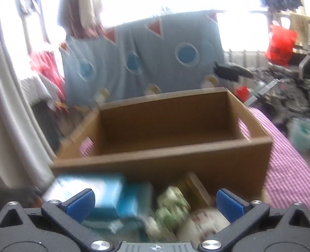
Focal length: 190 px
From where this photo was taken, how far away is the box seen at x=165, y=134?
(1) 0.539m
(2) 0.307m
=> 1
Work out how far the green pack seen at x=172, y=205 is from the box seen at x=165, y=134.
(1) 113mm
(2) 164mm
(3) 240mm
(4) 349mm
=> 4
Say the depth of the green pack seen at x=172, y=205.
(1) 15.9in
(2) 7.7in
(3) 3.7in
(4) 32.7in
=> 2
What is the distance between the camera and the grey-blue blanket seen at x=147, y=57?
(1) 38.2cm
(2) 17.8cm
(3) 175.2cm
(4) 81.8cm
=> 3
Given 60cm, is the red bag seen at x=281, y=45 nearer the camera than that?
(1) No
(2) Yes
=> 1
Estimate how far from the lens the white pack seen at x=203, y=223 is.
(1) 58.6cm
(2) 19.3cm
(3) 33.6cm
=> 2
